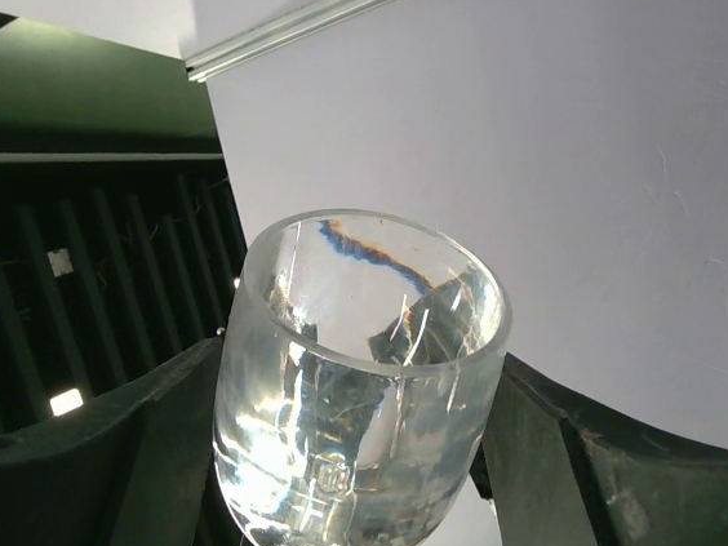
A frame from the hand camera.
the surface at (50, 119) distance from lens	179.5 cm
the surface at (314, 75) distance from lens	76.8 cm
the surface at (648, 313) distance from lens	66.2 cm
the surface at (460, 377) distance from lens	11.3 cm
